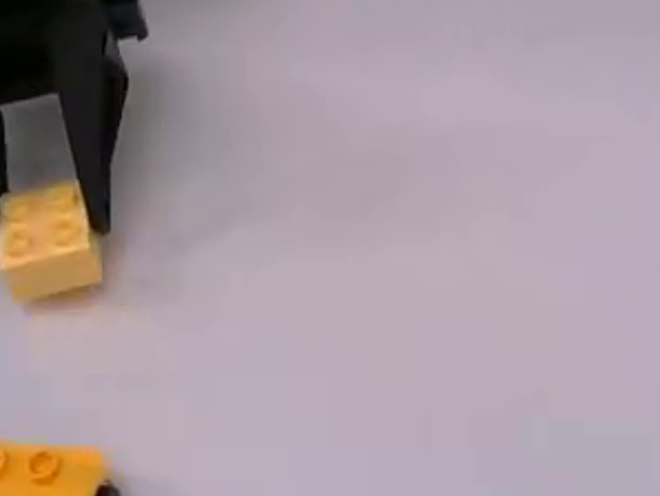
Q: Measure the straight-line distance from the spot at pixel [348, 125] to the spot at pixel [370, 21]. [cm]
A: about 7.2 cm
Q: Please tell me the depth of the spot at pixel [370, 21] as seen from the camera. [cm]
A: about 41.7 cm
Q: Could you figure out which of the spot at pixel [100, 125] and the spot at pixel [286, 14] is farther away?
A: the spot at pixel [286, 14]
Q: What is the direct line distance between the spot at pixel [638, 468] and the spot at pixel [165, 54]? [cm]
A: about 26.8 cm
Q: How far is the spot at pixel [233, 439] from where the picture was taken? [cm]
A: about 28.9 cm
Q: Work out how far the spot at pixel [348, 125] is from the camera's viewpoint. [cm]
A: about 37.5 cm
Q: Distance from the spot at pixel [100, 125] to the spot at pixel [286, 14]? [cm]
A: about 14.7 cm
Q: does the spot at pixel [165, 54] sit further than 30 cm away from the lens
A: yes
